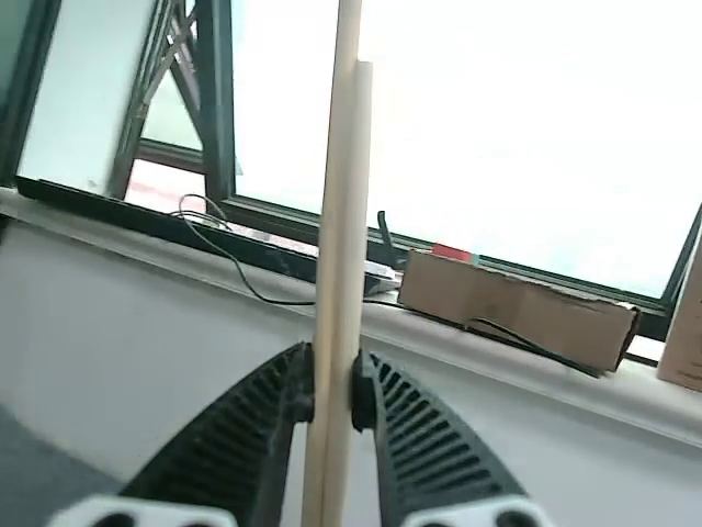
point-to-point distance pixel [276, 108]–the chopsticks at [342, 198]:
764 mm
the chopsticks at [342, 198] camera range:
127 mm
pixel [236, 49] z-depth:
831 mm
